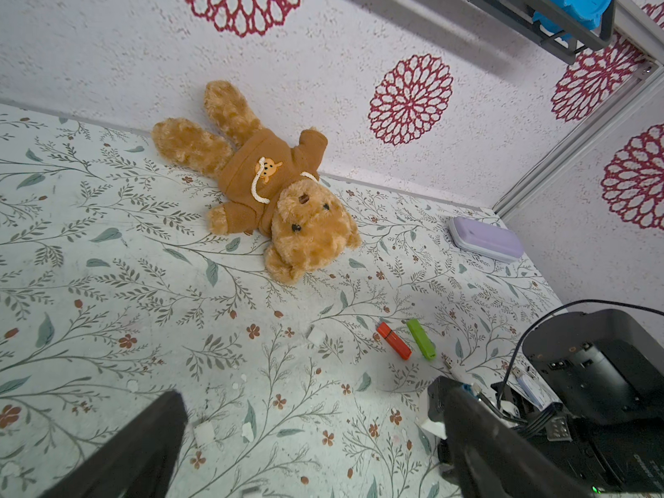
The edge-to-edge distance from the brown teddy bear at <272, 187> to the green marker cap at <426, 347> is 130 millimetres.
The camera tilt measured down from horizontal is 44°.
